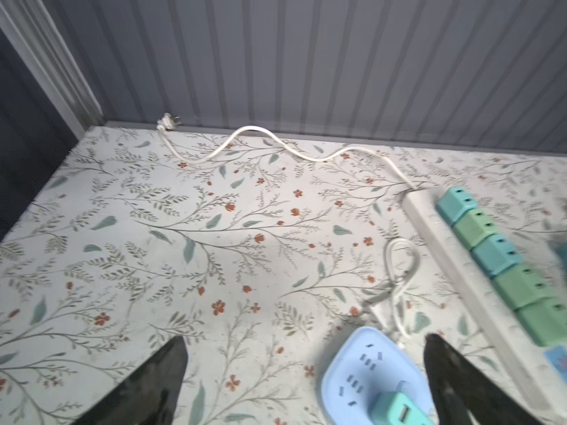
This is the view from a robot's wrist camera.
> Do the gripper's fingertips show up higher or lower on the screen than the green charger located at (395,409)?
higher
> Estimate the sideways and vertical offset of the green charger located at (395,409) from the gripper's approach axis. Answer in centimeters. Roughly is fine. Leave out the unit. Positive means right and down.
[8, 14]
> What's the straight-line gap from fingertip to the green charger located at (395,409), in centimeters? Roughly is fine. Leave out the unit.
16
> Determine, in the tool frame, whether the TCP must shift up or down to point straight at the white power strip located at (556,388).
down
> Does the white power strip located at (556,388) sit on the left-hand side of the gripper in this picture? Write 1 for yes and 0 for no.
0
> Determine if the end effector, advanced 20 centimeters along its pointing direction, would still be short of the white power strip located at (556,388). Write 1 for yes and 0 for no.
0
